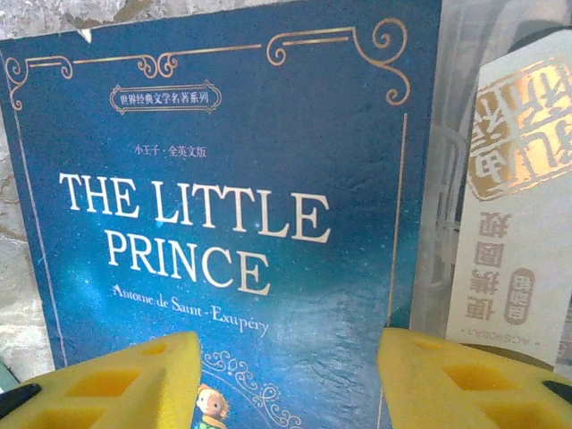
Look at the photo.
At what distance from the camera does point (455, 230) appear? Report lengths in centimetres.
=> 9.0
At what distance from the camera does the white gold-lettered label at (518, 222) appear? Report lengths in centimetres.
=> 7.9
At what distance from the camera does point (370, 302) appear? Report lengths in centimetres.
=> 9.4
